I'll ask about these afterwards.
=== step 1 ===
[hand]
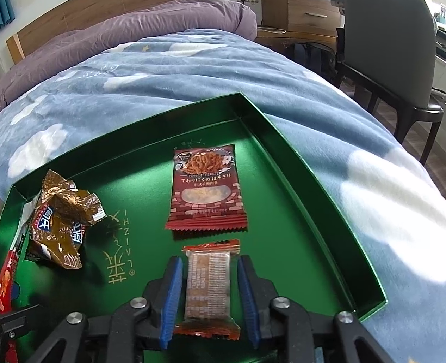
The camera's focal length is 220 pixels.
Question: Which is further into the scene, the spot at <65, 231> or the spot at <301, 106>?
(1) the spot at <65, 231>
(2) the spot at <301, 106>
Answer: (2) the spot at <301, 106>

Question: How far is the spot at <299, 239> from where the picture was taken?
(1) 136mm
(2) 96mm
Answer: (1) 136mm

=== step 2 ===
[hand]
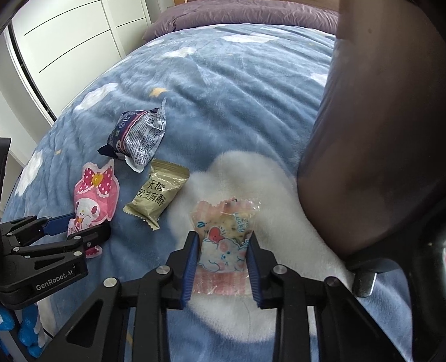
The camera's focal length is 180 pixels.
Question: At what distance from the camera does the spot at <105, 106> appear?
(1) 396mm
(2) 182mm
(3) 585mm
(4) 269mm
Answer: (4) 269mm

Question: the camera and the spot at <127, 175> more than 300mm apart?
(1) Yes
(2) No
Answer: (2) No

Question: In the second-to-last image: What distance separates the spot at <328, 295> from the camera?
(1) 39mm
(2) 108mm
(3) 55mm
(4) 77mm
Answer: (2) 108mm

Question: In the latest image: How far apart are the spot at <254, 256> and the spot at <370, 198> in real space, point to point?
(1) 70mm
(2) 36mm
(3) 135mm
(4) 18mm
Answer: (1) 70mm

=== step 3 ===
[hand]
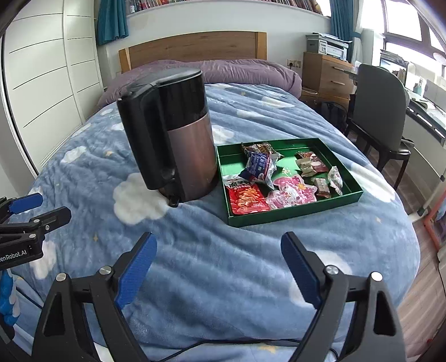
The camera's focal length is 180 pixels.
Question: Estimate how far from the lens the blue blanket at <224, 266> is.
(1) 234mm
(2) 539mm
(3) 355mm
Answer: (1) 234mm

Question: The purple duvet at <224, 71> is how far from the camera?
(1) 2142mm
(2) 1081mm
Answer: (2) 1081mm

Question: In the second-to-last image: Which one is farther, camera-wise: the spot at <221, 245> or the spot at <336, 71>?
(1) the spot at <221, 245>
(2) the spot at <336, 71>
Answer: (1) the spot at <221, 245>

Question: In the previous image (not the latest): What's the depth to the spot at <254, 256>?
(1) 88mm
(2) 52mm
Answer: (1) 88mm

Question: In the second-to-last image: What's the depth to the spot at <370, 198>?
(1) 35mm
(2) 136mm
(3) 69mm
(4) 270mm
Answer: (3) 69mm

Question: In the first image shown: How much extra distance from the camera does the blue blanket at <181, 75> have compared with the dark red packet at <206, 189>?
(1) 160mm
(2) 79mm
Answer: (1) 160mm

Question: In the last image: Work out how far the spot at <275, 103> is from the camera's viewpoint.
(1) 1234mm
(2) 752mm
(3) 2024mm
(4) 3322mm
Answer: (2) 752mm

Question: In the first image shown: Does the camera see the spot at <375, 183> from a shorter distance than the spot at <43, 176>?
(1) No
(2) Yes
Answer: (2) Yes

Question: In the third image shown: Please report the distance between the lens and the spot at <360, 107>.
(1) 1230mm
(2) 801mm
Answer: (2) 801mm

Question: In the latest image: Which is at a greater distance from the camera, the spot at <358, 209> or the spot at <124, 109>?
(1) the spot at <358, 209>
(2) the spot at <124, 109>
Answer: (1) the spot at <358, 209>

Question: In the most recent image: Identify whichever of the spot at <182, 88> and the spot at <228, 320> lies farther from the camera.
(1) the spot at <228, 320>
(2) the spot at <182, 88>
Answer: (2) the spot at <182, 88>

